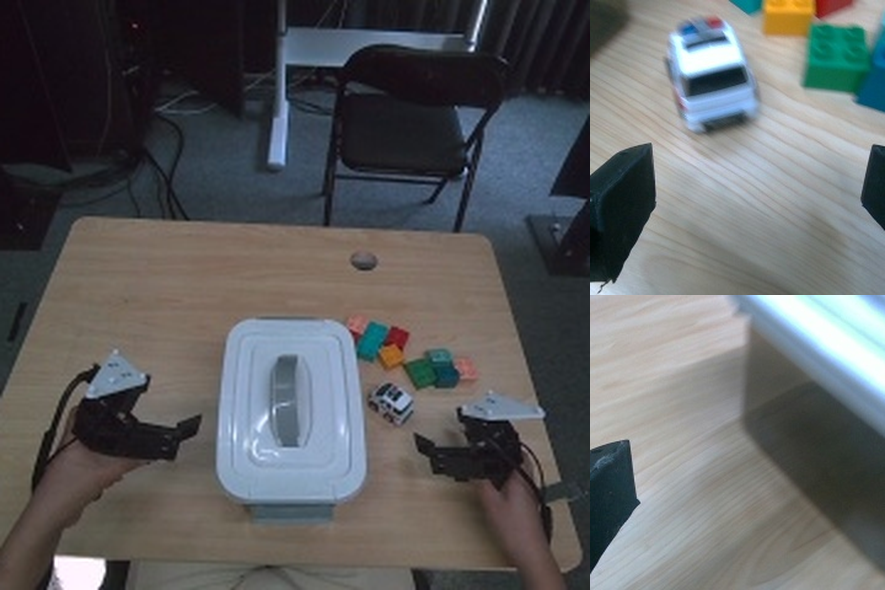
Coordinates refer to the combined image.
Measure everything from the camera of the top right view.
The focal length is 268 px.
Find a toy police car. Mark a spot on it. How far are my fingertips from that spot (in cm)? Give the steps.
Where the fingertips would meet: pixel (753, 162), depth ~ 11.2 cm
Toy police car: pixel (712, 73), depth ~ 12.0 cm
Ahead = object depth - fingertip depth = 12.0 - 11.2 = 0.8 cm
Right of the fingertips ~ -1.8 cm
Down from the fingertips ~ -4.0 cm
Straight-line distance = sqrt(ahead**2 + right**2 + down**2) = sqrt(0.8**2 + (-1.8)**2 + (-4.0)**2) = 4.5 cm
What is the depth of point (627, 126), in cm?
15.0
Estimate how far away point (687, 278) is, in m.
0.11
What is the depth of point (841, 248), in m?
0.11
